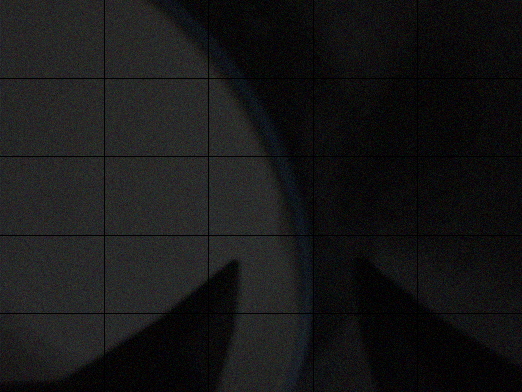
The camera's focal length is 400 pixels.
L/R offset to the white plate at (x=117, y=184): left: 6.8 centimeters
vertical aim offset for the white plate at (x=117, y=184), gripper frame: up: 1.3 centimeters
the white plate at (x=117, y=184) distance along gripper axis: 3.8 centimeters
